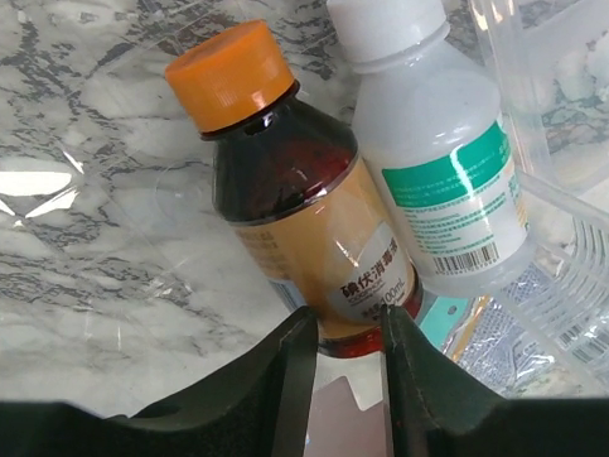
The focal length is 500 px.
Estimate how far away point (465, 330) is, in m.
0.223
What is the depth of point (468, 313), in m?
0.220
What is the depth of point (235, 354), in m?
0.194
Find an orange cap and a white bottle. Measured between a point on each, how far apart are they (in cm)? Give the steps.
Orange cap: at (225, 80), depth ≈ 11.5 cm
White bottle: at (435, 147), depth ≈ 13.4 cm
Offset across the image ≈ 5.3 cm
Depth offset = 13.4 − 11.5 = 1.9 cm
Total distance = √(offset across the image² + depth offset²) = √(5.3² + 1.9²) = 5.6 cm
